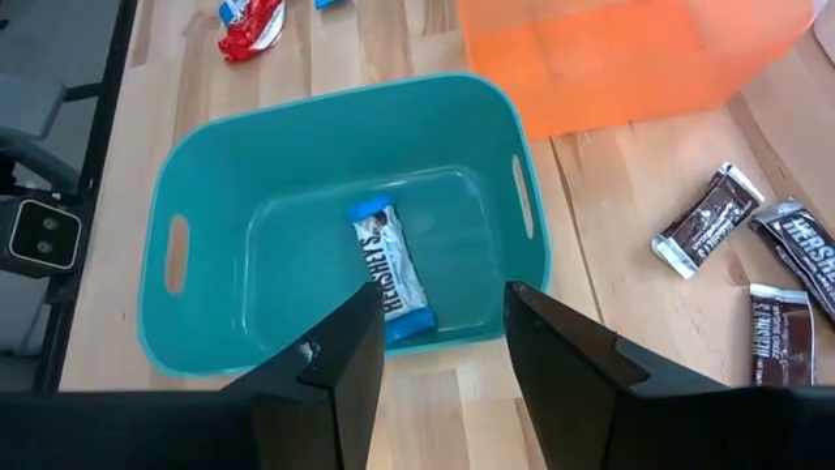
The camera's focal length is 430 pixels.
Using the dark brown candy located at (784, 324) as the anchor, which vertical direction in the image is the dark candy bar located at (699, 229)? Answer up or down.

up

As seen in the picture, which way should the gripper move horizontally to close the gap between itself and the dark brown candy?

right

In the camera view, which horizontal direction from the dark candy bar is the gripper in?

left

